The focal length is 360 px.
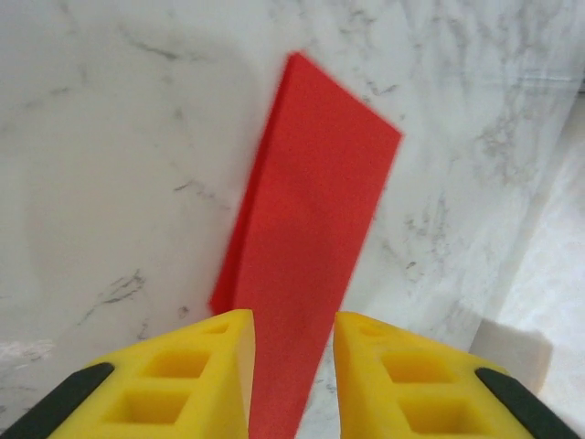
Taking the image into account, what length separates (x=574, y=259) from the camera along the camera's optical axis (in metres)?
0.591

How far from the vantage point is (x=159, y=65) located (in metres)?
0.099

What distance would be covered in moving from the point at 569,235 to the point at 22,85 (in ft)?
2.460

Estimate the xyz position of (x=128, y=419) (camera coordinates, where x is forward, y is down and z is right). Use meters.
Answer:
(0.058, 0.033, -0.027)

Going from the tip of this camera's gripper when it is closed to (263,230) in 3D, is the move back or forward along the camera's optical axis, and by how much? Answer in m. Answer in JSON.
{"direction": "forward", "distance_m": 0.052}

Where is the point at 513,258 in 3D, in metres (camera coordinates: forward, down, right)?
(0.642, 0.073, 0.402)

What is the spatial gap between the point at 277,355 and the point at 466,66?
224 millimetres

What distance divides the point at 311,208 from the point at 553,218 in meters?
0.641

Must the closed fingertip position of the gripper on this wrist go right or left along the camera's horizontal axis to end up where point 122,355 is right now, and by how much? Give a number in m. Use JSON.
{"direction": "left", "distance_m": 0.033}

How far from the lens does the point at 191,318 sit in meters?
0.136

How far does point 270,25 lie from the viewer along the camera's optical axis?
120mm

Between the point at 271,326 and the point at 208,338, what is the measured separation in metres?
0.101

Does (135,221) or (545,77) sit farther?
(545,77)

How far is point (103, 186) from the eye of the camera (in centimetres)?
9.8

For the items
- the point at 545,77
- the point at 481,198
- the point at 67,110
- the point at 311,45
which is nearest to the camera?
the point at 67,110

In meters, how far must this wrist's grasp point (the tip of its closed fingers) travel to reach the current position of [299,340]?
0.103

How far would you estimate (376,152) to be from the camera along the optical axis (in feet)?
0.624

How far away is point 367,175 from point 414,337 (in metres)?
0.127

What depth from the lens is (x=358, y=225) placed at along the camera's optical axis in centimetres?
20.0

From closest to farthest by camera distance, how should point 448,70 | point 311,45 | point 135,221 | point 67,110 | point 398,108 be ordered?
1. point 67,110
2. point 135,221
3. point 311,45
4. point 398,108
5. point 448,70

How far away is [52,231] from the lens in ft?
0.303

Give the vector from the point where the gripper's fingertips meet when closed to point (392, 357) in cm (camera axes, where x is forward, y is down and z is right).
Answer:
(-2.7, -0.3, 1.9)

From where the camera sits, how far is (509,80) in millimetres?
320

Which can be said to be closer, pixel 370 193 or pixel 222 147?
pixel 222 147

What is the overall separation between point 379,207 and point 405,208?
0.117ft

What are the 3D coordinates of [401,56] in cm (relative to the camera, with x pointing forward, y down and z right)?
(18.3, -8.3, 5.7)

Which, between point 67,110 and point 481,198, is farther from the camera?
point 481,198
